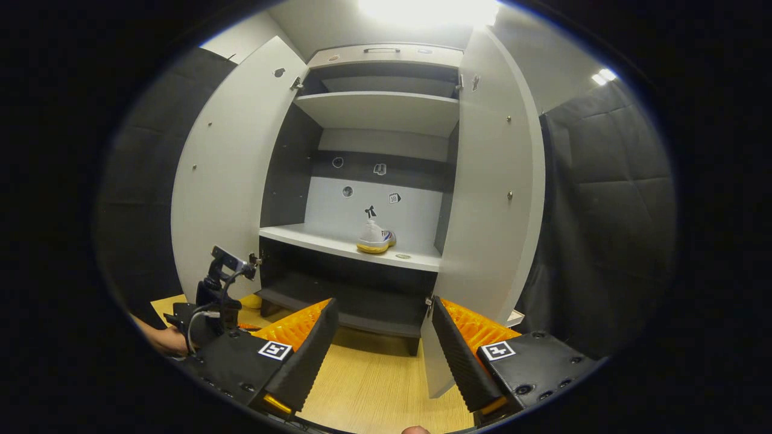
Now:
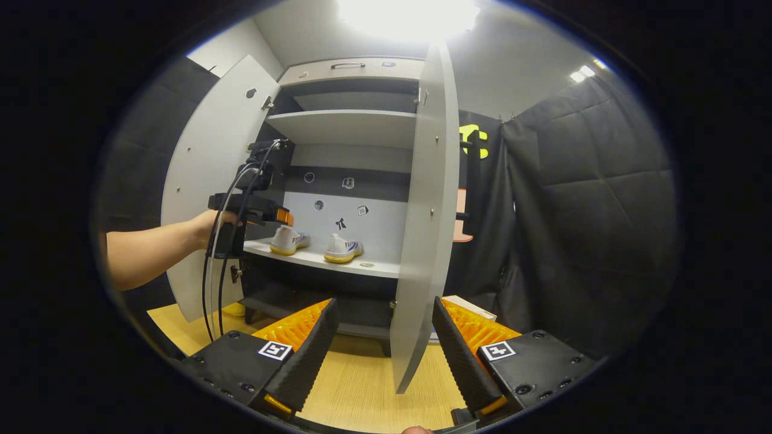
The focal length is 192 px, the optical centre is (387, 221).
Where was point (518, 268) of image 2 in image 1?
[544, 267]
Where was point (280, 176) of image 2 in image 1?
[306, 160]
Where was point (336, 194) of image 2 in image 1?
[367, 180]
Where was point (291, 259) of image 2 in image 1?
[319, 248]
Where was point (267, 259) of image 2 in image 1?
[292, 247]
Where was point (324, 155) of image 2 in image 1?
[355, 140]
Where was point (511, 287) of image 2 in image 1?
[535, 286]
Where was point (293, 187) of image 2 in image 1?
[320, 172]
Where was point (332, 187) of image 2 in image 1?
[362, 173]
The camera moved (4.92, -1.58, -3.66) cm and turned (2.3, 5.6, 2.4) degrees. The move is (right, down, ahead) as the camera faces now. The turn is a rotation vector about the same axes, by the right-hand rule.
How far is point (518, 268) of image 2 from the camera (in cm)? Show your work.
Match in image 1: (544, 267)
Lens distortion: too large to triangulate
Depth ≈ 80.1 cm
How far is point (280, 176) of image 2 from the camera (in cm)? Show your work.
Match in image 1: (306, 160)
Lens distortion: too large to triangulate
Depth ≈ 61.9 cm
